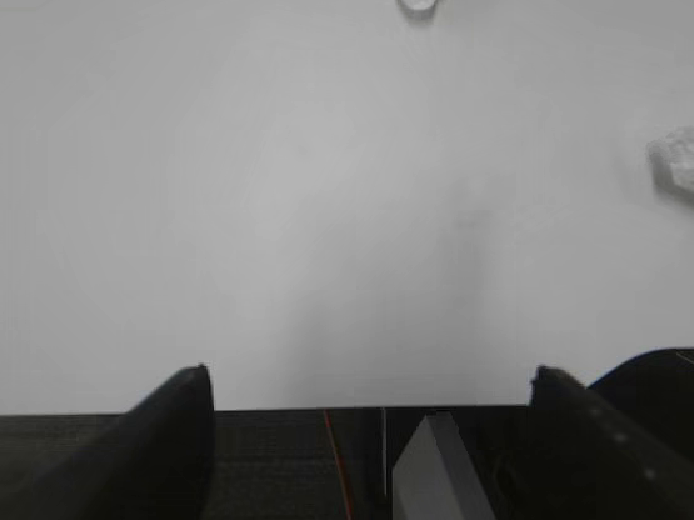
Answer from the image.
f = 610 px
Please report the distance between the lens and the spot at pixel (439, 59). (Unit: centimeters) Use a full sentence. Answer: The camera sees the spot at pixel (439, 59) at a depth of 28.2 cm.
How far is the spot at pixel (6, 373) located from the spot at pixel (343, 156) (centimeters)? Use a full sentence. Answer: The distance of the spot at pixel (6, 373) from the spot at pixel (343, 156) is about 18.2 cm.
How far from the camera would you say the spot at pixel (343, 156) is (centimeters)? Use a full sentence. Answer: From the viewpoint of this photo, the spot at pixel (343, 156) is 28.3 cm away.
What is the Euclidean distance between the spot at pixel (439, 59) and the spot at pixel (44, 220) (centimeters)? Use a full sentence. Answer: The spot at pixel (44, 220) lies at a distance from the spot at pixel (439, 59) of about 19.5 cm.
